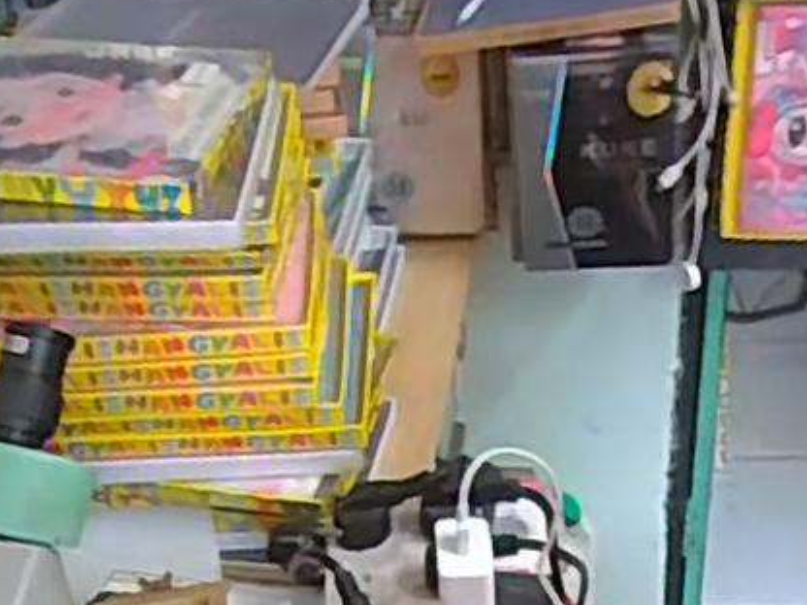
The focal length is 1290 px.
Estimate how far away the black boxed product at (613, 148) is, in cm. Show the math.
Edges: (601, 40), (601, 269)
Real size ≈ 21.0 cm
Size in pixels = 269 - 40 = 229 px
Depth = focal length * real size / size in pixels = 1290 * 21.0 / 229 = 118.3 cm
